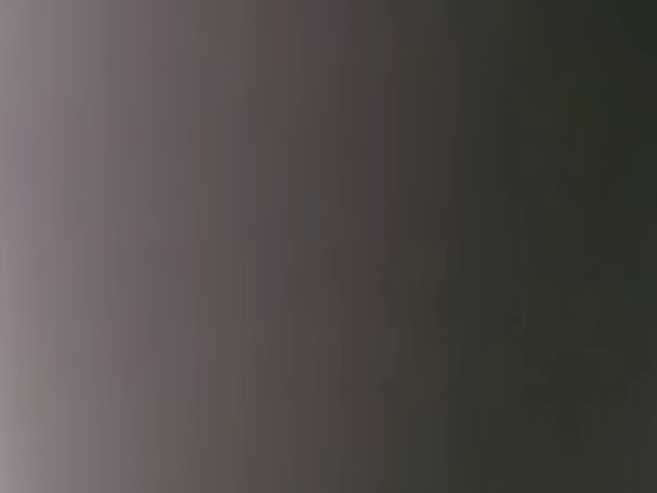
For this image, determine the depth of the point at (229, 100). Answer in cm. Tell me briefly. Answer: Measured from the camera, the point at (229, 100) is 5 centimeters away.
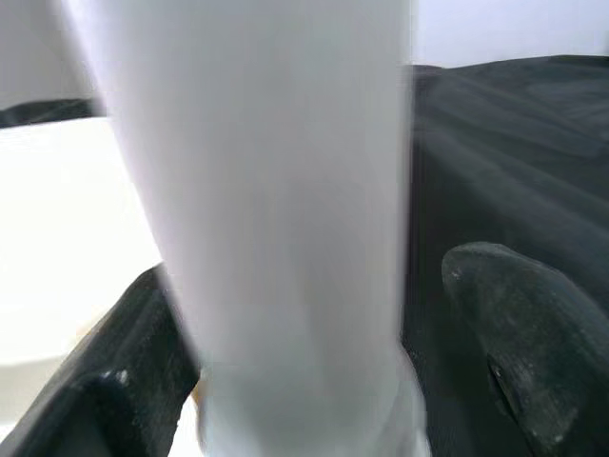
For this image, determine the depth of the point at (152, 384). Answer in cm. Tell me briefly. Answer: Measured from the camera, the point at (152, 384) is 6 centimeters away.
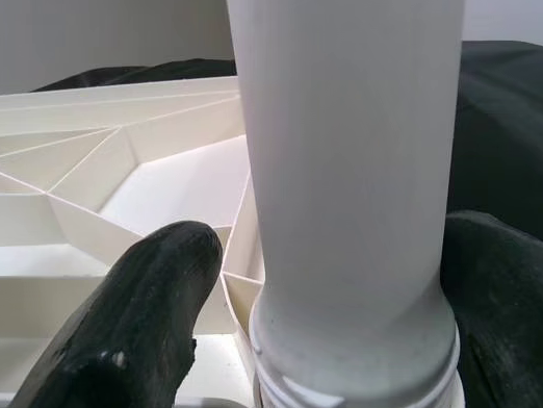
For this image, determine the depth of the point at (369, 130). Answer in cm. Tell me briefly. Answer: Measured from the camera, the point at (369, 130) is 6 centimeters away.
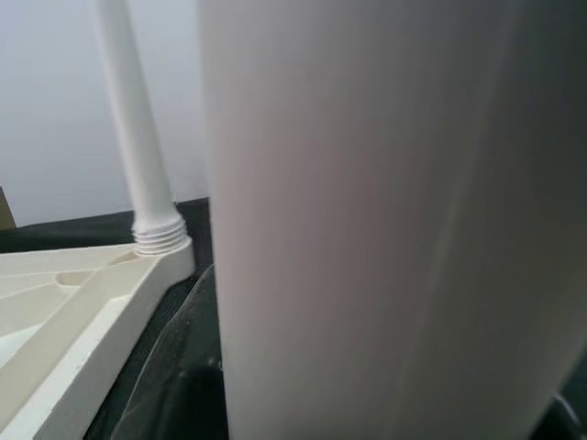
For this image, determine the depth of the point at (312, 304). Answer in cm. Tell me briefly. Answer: Measured from the camera, the point at (312, 304) is 6 centimeters away.
